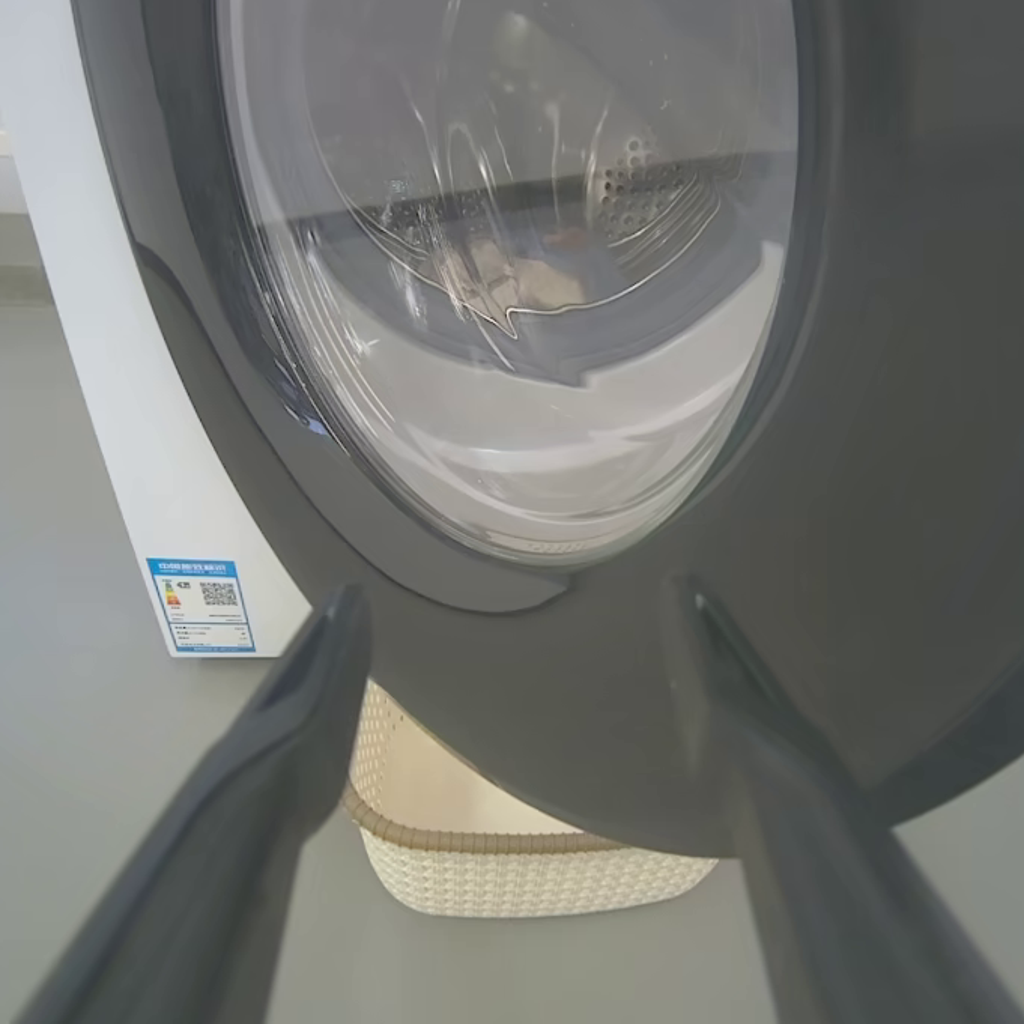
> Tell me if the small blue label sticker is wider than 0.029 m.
yes
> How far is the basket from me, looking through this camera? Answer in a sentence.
In this image, the depth of the basket is roughly 0.389 m.
